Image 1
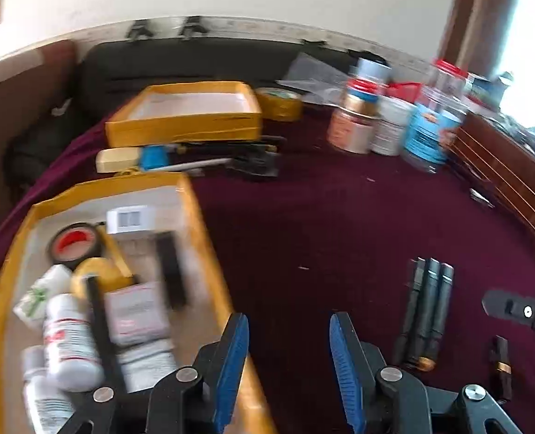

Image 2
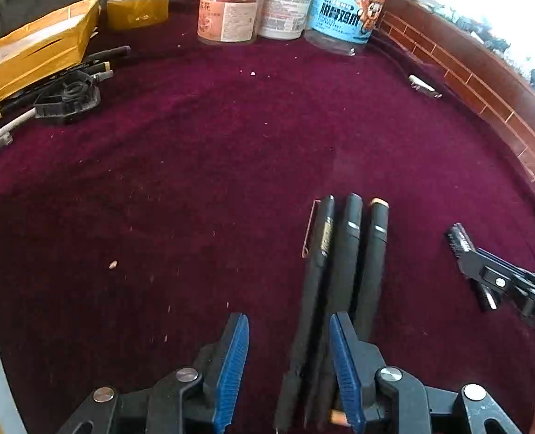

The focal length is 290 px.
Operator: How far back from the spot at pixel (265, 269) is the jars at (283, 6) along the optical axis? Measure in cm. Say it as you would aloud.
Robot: Sixteen centimetres.
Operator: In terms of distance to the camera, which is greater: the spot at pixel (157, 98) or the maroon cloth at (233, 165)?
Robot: The spot at pixel (157, 98).
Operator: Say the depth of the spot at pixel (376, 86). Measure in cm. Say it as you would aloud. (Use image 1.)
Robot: Forty-four centimetres.
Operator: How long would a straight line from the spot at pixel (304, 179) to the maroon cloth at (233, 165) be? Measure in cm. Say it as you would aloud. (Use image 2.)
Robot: Five centimetres.
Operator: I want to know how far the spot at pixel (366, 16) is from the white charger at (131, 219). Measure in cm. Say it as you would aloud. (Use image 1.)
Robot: One hundred eighty-four centimetres.
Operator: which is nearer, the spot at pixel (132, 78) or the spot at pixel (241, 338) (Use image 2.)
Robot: The spot at pixel (241, 338).
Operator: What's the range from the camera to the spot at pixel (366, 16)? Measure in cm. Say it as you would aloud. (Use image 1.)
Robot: One hundred thirty-eight centimetres.
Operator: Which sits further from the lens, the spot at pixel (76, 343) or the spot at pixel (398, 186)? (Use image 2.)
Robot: The spot at pixel (398, 186).
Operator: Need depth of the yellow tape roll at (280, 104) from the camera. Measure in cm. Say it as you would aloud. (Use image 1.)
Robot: Fifty-seven centimetres.
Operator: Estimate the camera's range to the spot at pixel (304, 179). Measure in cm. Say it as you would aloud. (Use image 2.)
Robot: Twenty centimetres.
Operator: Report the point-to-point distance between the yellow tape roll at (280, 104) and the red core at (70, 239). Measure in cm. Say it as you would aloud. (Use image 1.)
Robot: Forty-seven centimetres.
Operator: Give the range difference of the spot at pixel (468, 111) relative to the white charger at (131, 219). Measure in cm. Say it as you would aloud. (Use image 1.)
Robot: Eighty-nine centimetres.
